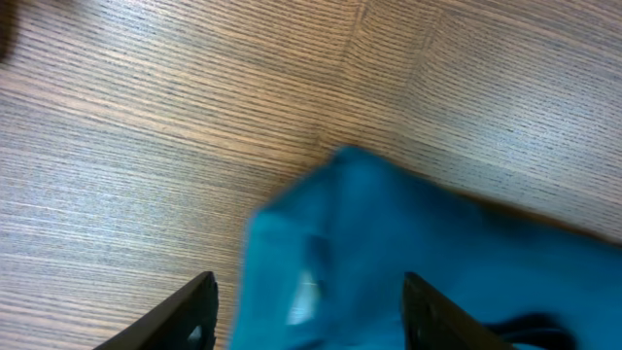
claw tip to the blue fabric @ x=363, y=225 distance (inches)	4.0
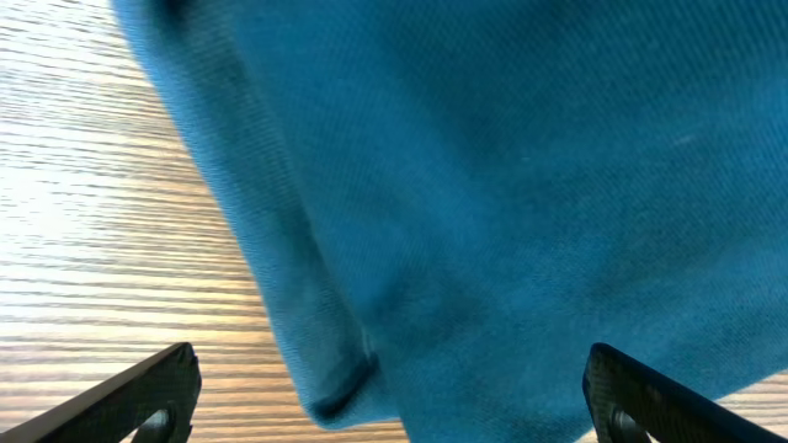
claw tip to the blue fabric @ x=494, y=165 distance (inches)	2.4
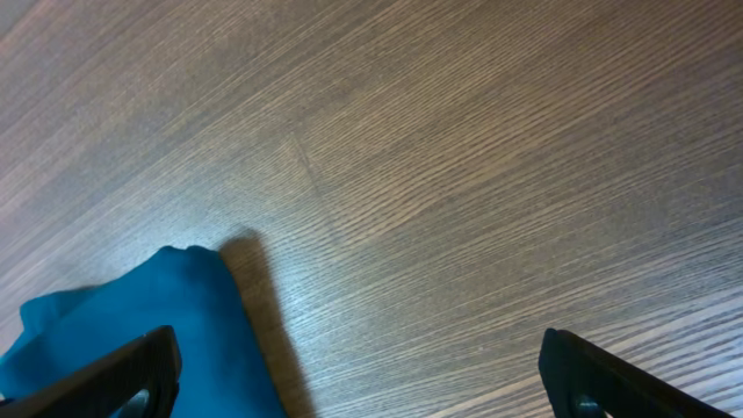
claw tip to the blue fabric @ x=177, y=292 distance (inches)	9.2
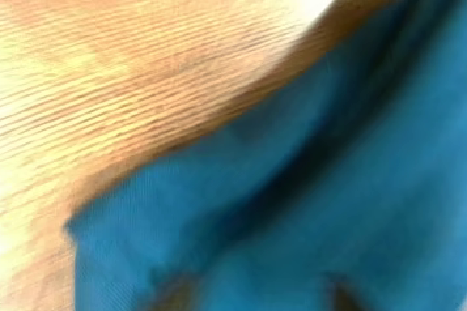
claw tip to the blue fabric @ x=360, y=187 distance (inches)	4.7
